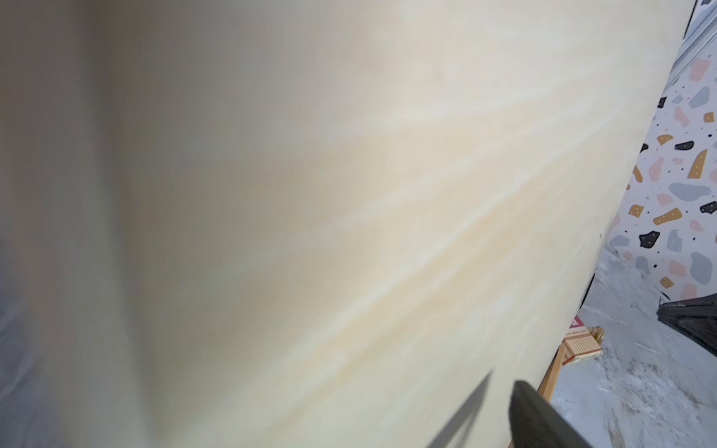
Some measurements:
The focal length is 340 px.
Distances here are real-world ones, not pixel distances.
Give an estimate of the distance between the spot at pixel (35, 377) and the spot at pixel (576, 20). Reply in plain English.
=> Looks like 286 millimetres.
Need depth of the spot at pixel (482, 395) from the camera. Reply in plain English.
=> Around 115 millimetres.
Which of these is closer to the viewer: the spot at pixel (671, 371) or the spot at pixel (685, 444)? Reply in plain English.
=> Closer: the spot at pixel (685, 444)
